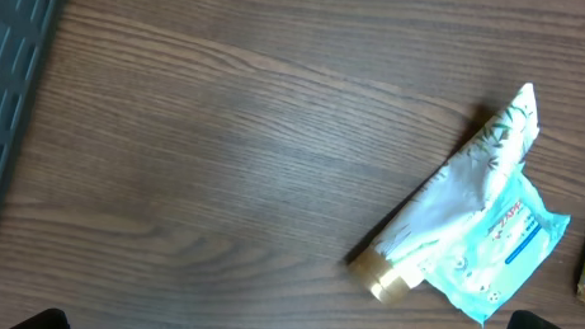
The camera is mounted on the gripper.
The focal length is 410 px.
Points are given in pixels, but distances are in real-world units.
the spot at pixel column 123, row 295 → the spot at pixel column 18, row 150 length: 5.8 inches
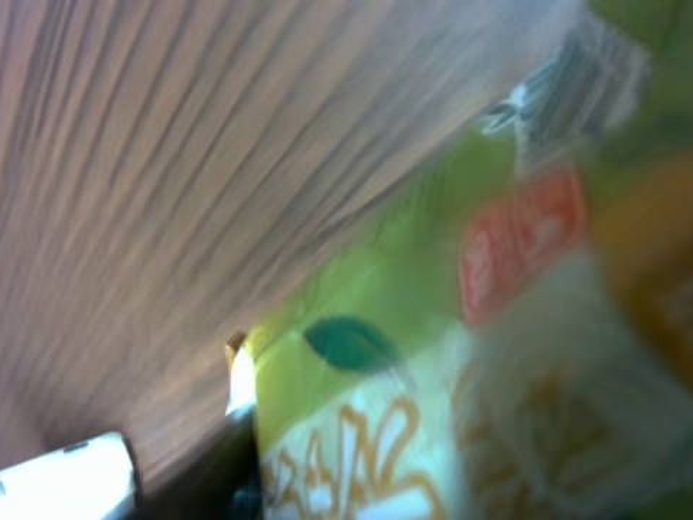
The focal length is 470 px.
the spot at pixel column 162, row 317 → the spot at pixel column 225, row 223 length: 1.7 inches
